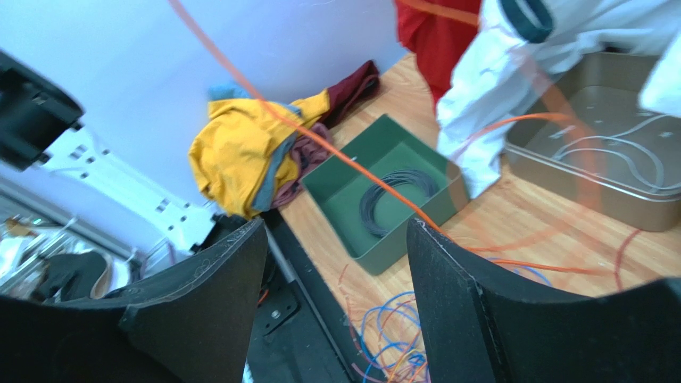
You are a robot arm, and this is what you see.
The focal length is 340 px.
Distance from the fingertips to the grey coil near (407, 176): 41.4 cm.
